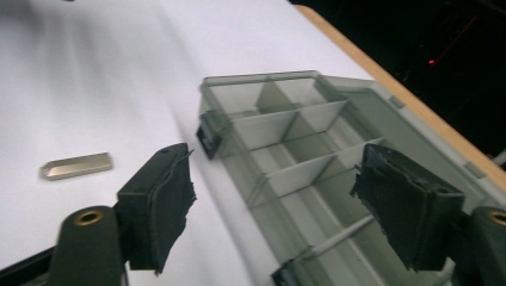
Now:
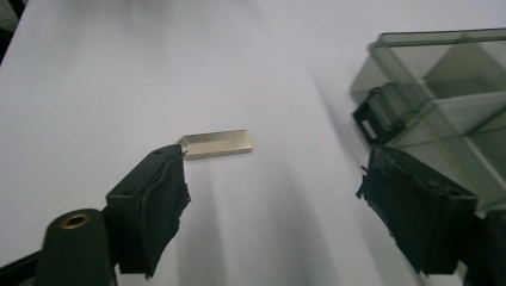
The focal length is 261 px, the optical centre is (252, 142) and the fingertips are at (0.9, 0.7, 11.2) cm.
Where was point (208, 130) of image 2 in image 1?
[72, 155]
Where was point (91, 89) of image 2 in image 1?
out of view
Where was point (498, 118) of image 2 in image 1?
[292, 129]
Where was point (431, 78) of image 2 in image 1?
[259, 105]
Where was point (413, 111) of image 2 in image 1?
[223, 129]
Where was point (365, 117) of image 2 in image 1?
[202, 135]
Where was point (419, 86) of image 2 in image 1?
[223, 112]
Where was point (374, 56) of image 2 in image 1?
[203, 93]
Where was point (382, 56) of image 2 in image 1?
[206, 93]
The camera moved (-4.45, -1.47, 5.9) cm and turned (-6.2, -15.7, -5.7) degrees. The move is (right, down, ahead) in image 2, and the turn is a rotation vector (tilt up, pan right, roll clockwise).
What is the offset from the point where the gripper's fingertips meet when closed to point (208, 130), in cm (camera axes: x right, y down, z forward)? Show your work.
Same point in image 1: (72, 155)
Lens distortion: small
Without the rotation = (72, 155) rotated by (6.2, 15.7, 5.7) degrees = (163, 114)
Disparity in x = 163 - 208 = -45 px
Pixels from centre = 163 - 252 = -89 px
Depth = (focal length * move right - pixels from centre * move ahead) / disparity = (261 * (-4.45) - (-89) * 5.9) / (-45) = (-1161.45 - (-525.1)) / (-45) = -636.35 / (-45) = 14.1 cm
Right of the camera = (x - centre x) * depth / focal length = (208 - 252) * 14.1 / 261 = -2.4 cm
Down from the camera = (y - centre y) * depth / focal length = (130 - 142) * 14.1 / 261 = -0.6 cm
Offset = (right, down, depth) - fingertips = (-2.4, -0.6, 14.1) - (0.9, 0.7, 11.2) = (-3.3, -1.3, 2.9) cm
Is that point where the fingertips would close? no
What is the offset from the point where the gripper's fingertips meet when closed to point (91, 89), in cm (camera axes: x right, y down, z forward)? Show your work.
Same point in image 1: out of view, so can't triangulate
Depth: about 14.9 cm
Right of the camera = (x - centre x) * depth / focal length = (91 - 252) * 14.9 / 261 = -9.2 cm
Down from the camera = (y - centre y) * depth / focal length = (89 - 142) * 14.9 / 261 = -3.0 cm
Offset = (right, down, depth) - fingertips = (-9.2, -3.0, 14.9) - (0.9, 0.7, 11.2) = (-10.1, -3.7, 3.7) cm
Is that point where the fingertips would close? no
